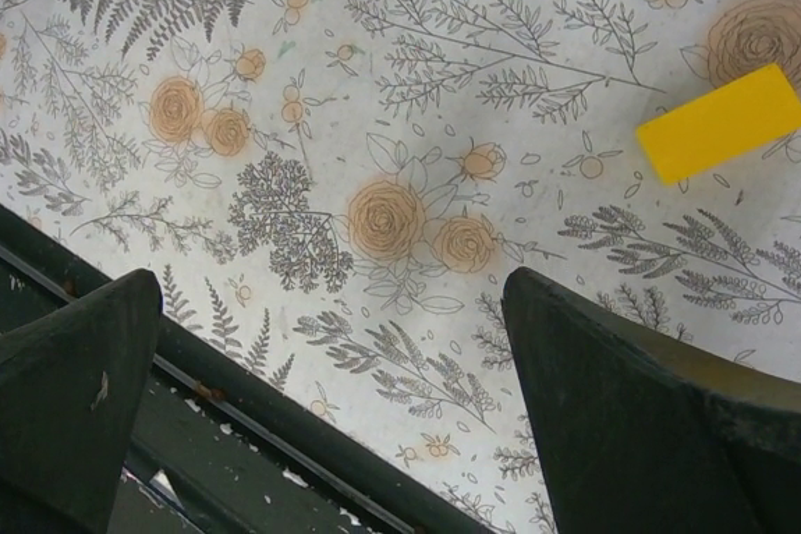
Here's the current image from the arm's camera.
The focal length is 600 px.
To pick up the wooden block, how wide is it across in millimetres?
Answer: 24
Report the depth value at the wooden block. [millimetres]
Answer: 213
